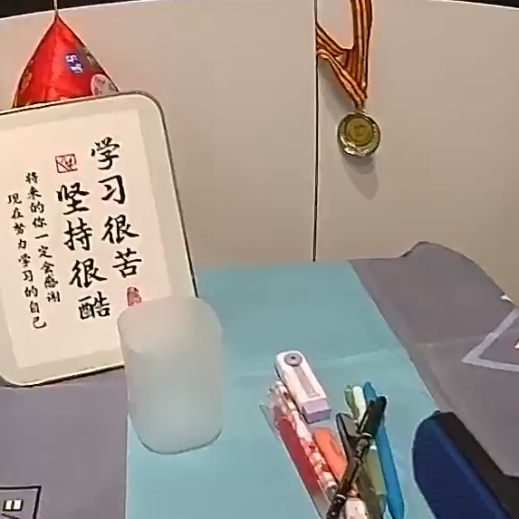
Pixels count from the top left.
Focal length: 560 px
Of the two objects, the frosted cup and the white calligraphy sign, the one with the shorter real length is the frosted cup.
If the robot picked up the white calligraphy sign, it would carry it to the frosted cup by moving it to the right in the frame.
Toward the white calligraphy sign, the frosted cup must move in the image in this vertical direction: up.
